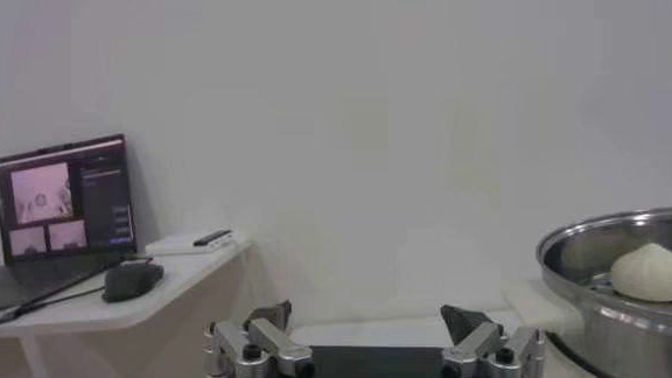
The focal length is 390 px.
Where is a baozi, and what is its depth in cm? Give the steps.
Pixel: (652, 271)
Endpoints: (653, 243), (653, 301)
Span in pixels = 301 − 243 = 58 px
Real span ≈ 6.3 cm
Depth = focal length × real span ÷ span in pixels = 390 × 6.3 ÷ 58 = 42.4 cm
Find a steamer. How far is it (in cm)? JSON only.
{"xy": [631, 333], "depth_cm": 27.3}
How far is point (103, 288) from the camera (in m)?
0.608
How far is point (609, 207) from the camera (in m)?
0.654
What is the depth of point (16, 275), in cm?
76.7
